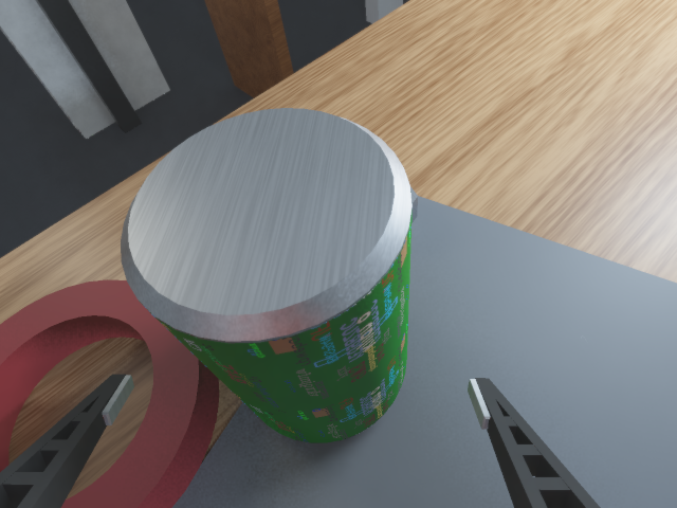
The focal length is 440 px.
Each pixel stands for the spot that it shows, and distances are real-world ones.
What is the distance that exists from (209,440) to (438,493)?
0.094 m

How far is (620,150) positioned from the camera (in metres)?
0.247

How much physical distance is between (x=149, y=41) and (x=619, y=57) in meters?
2.499

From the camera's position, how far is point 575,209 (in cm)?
22.8

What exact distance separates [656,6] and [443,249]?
0.898 ft

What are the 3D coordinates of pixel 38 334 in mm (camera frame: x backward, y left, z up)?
(-195, 134, -36)

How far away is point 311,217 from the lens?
101 millimetres

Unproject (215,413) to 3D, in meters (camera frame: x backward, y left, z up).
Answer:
(-0.186, 0.053, -0.068)

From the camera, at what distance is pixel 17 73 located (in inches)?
88.42

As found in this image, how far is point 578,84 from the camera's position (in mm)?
283

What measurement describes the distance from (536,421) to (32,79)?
2757 millimetres

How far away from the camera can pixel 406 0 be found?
7.226 feet

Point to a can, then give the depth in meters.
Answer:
(281, 265), 0.094 meters

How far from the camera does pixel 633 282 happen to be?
0.200 meters

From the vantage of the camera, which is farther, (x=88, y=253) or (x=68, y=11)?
(x=68, y=11)

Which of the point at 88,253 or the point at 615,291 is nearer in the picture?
the point at 615,291

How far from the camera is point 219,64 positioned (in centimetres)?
207.3

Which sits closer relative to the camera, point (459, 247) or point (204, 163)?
point (204, 163)
